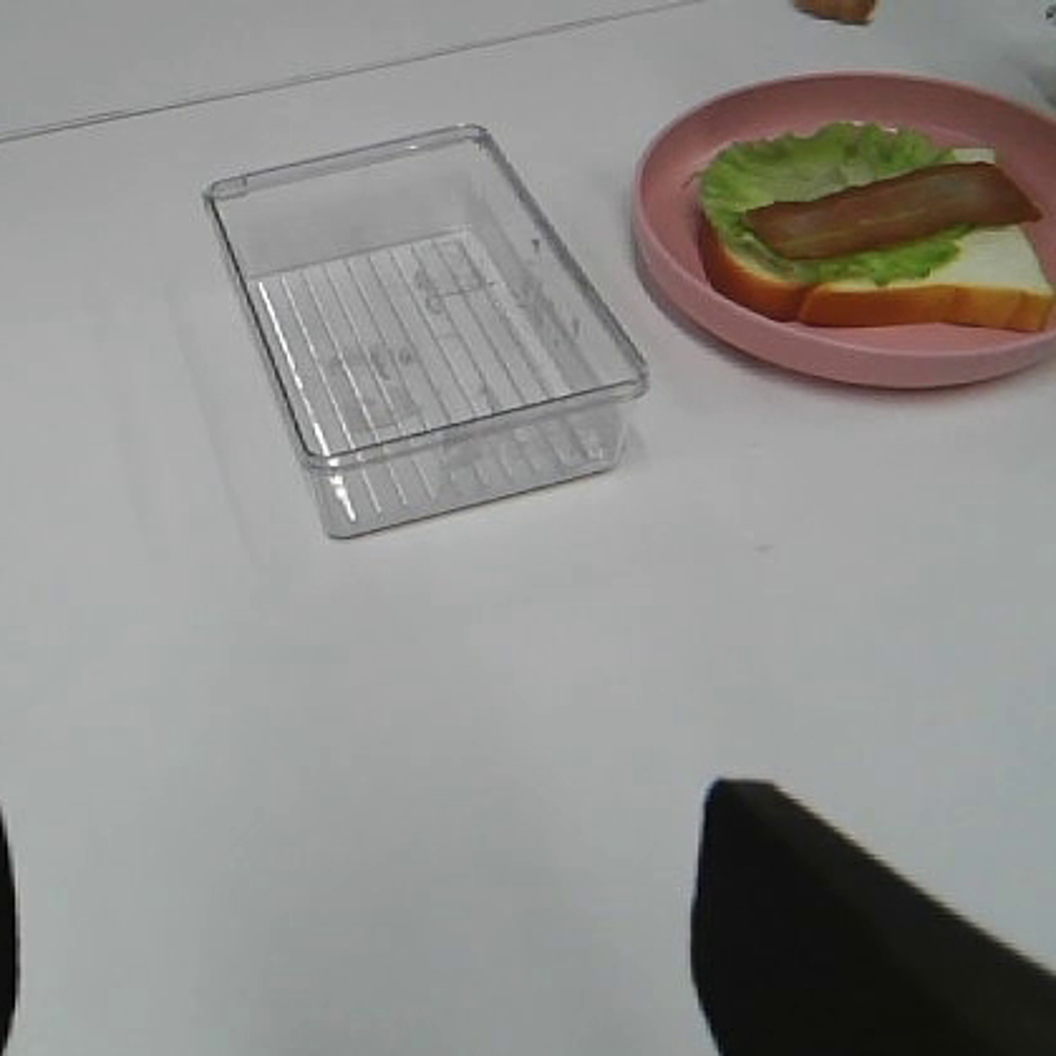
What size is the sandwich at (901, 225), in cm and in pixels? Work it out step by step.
Actual size ≈ 13.2 cm
Edges: (703, 220), (1023, 229)
Apparent size = √((1023 - 703)² + (229 - 220)²) = 320 px
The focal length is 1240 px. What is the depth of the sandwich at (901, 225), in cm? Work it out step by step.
Depth = focal length · actual size / apparent size = 1240 · 13.2 / 320 = 51.1 cm
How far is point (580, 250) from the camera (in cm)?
58.7
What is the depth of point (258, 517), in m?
0.489
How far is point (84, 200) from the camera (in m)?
0.640
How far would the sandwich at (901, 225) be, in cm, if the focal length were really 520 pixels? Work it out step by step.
Depth = focal length · actual size / apparent size = 520 · 13.2 / 320 = 21.4 cm
